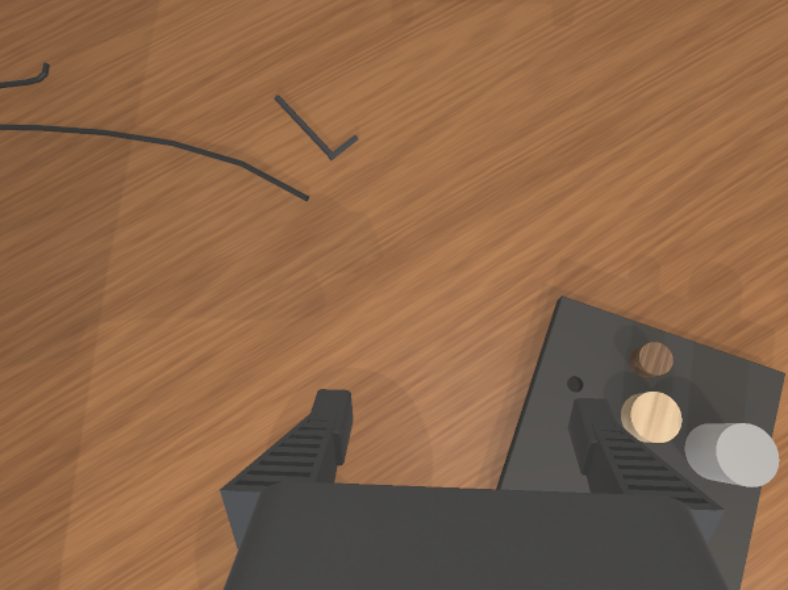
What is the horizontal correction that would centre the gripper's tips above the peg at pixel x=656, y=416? Roughly 4 inches
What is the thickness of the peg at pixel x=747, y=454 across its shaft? Roughly 1 inch
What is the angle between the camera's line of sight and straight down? Roughly 16 degrees
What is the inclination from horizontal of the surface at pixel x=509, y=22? Roughly 0 degrees
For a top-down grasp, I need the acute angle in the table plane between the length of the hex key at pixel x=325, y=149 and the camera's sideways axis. Roughly 49 degrees
